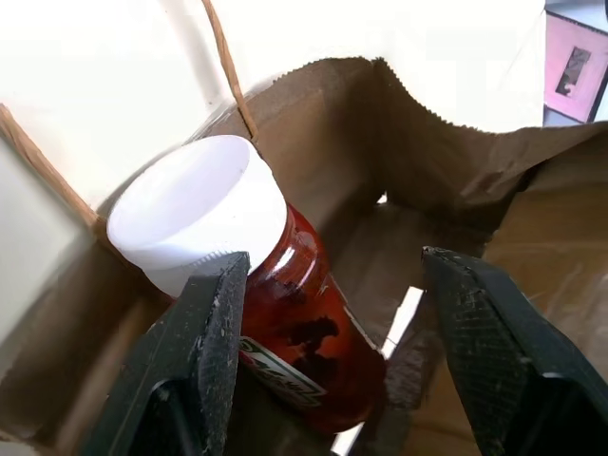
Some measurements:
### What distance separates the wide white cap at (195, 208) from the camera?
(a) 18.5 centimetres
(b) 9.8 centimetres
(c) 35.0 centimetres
(b)

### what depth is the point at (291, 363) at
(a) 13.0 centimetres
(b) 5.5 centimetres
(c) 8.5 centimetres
(a)

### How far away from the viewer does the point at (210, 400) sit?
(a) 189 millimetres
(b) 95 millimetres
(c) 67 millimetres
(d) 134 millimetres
(c)

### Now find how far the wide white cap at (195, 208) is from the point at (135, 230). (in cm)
2.0 centimetres

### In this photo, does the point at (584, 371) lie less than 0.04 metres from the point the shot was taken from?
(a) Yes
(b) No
(b)

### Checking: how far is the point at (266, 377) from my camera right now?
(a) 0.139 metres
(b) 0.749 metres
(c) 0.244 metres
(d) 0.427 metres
(a)

